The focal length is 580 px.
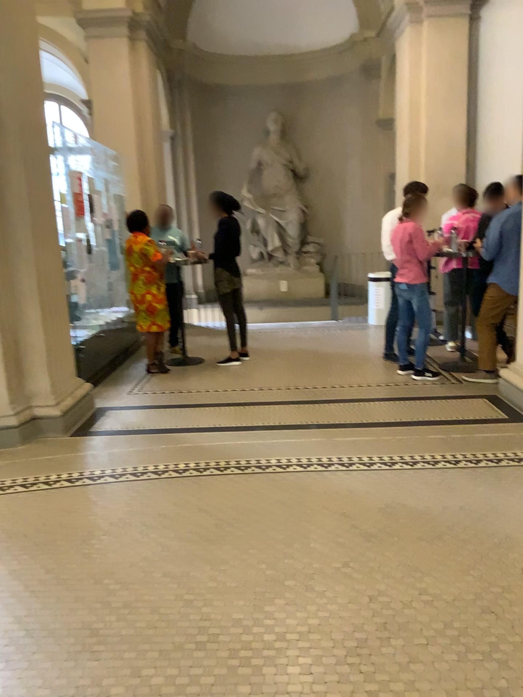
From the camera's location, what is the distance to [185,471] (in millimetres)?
3457

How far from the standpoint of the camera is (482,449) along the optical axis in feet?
11.6

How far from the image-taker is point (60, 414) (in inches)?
166

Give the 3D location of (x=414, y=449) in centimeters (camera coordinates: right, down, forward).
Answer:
(94, 64, 362)

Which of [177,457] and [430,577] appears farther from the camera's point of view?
[177,457]

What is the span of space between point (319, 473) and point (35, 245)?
2.50 meters

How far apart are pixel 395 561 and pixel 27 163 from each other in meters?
3.38

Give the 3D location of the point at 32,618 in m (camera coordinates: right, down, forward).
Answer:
(-0.86, 1.02, 2.17)

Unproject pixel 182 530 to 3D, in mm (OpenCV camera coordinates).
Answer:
(-380, 877, 2754)

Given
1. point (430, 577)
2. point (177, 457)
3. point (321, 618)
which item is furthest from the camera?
point (177, 457)

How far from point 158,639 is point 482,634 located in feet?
3.68

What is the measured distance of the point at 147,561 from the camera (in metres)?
2.51

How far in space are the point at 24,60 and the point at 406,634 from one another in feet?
13.1

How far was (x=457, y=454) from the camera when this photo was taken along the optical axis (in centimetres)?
349

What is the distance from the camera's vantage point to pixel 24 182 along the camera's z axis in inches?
155

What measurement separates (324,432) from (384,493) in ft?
3.15

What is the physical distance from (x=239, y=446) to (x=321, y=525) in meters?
1.15

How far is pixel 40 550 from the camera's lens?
2.64m

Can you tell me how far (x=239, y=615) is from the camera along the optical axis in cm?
214

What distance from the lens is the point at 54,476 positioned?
343 cm

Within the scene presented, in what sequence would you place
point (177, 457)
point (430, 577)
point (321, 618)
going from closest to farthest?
point (321, 618), point (430, 577), point (177, 457)
